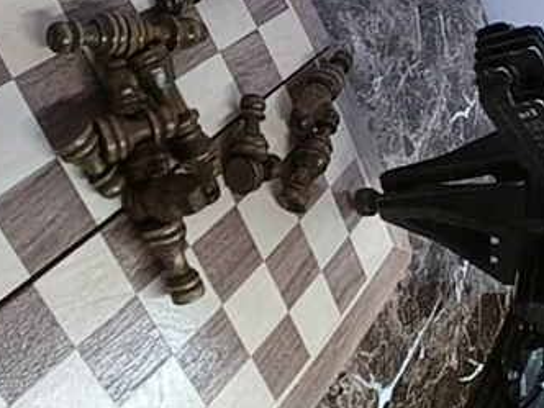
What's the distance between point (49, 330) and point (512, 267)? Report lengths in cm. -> 20.1 centimeters
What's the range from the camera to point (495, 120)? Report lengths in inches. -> 7.0 inches
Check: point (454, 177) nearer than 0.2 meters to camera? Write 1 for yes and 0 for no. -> 0
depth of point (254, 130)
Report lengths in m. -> 0.234 meters
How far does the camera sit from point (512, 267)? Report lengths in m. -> 0.249 meters
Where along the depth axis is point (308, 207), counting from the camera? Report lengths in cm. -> 27.4 centimeters
